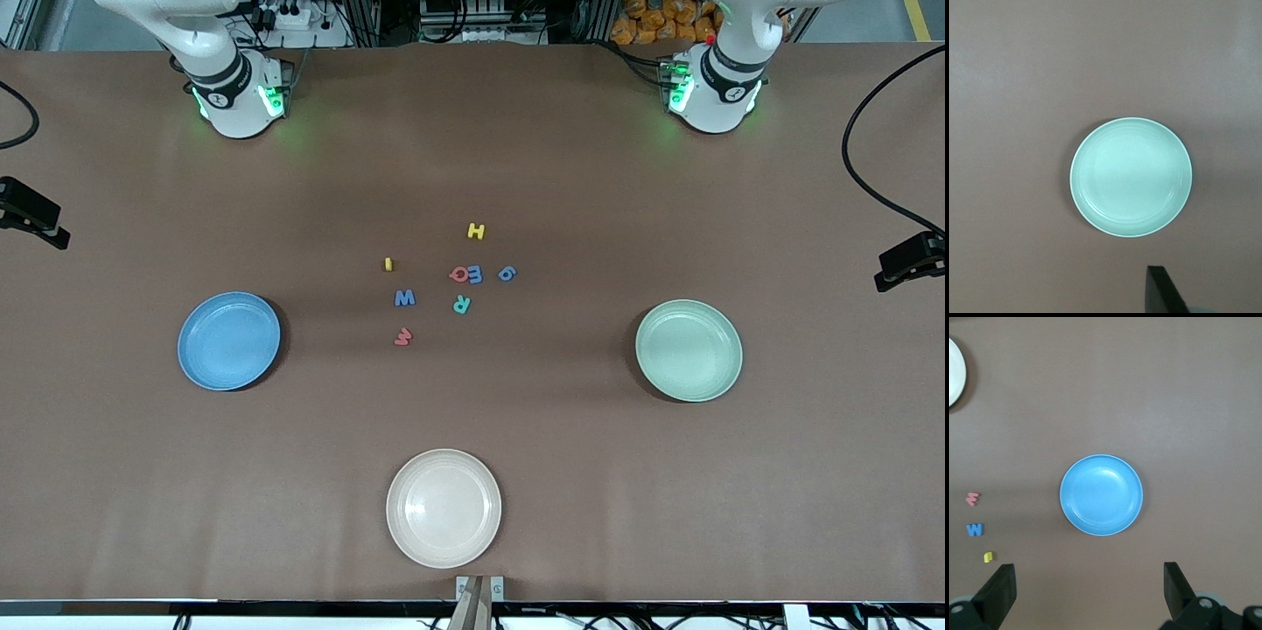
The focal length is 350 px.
Q: Sideways move to line up with the mint plate at <1130, 177>, please. (in centimeters)
A: 11.9 centimetres right
